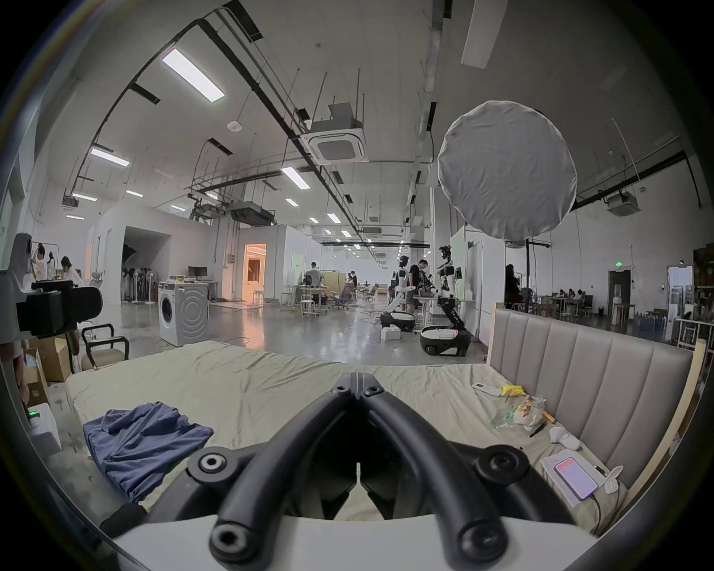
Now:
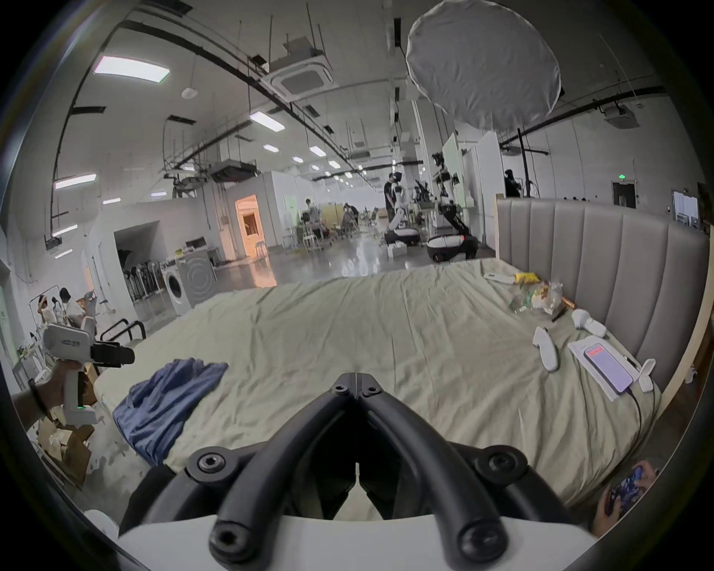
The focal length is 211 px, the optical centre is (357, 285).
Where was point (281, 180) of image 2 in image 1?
[293, 236]
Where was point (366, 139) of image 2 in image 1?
[380, 216]
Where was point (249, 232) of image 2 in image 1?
[250, 277]
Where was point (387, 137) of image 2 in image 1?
[401, 217]
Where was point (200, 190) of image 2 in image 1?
[217, 221]
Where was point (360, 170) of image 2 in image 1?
[369, 243]
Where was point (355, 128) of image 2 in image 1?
[373, 202]
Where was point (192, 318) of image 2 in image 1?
[179, 359]
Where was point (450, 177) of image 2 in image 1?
[453, 271]
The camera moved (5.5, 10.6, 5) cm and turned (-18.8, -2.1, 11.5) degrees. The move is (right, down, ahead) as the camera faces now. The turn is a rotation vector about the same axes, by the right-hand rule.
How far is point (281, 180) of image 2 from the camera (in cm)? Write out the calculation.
Same point in image 1: (293, 236)
Lens distortion: too large to triangulate
Depth: about 690.9 cm
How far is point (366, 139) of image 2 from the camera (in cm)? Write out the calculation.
Same point in image 1: (380, 216)
Lens distortion: too large to triangulate
Depth: about 691.2 cm
